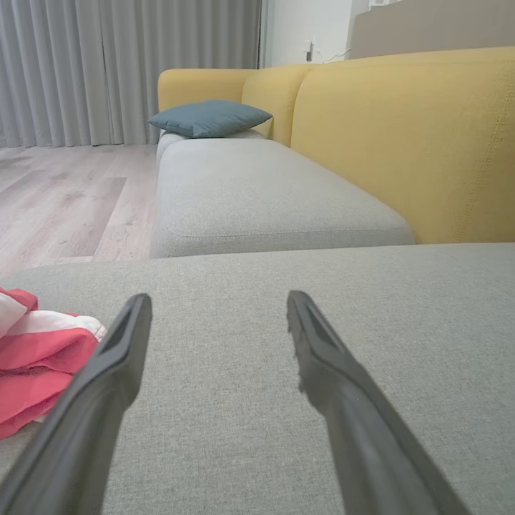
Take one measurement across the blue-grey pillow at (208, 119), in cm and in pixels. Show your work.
Real size: about 62.2 cm
Endpoints: (150, 119), (268, 119)
Size in pixels = 268 - 150 = 118 px
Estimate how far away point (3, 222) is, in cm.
164.8
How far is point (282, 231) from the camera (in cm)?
69.6
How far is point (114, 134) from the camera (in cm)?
356.5
